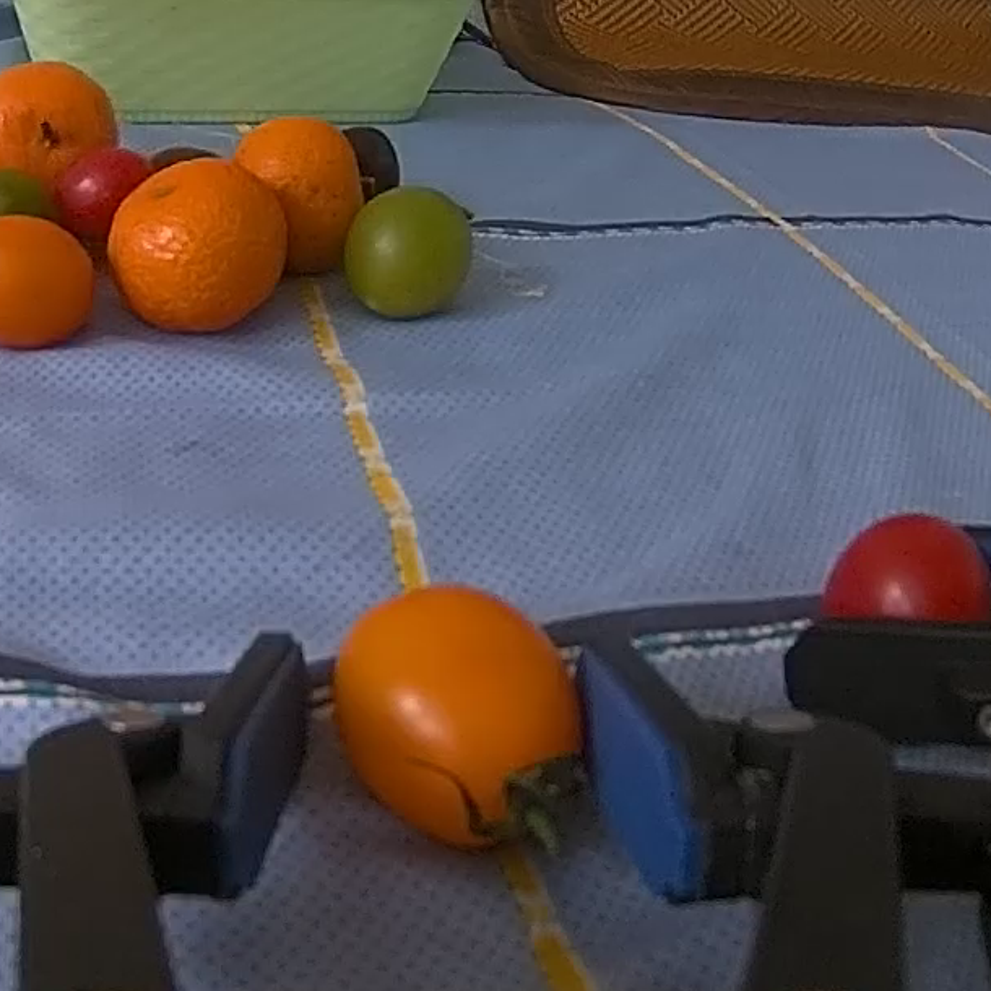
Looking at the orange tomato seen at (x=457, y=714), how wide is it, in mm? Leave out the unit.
29

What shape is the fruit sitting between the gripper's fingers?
It is a rounded oval, a bit like an egg.

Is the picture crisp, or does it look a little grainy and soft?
It looks a little soft and grainy, though the main objects are still easy to make out.

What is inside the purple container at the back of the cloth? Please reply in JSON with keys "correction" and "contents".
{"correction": "The container at the back is light green, not purple.", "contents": "not visible from this angle"}

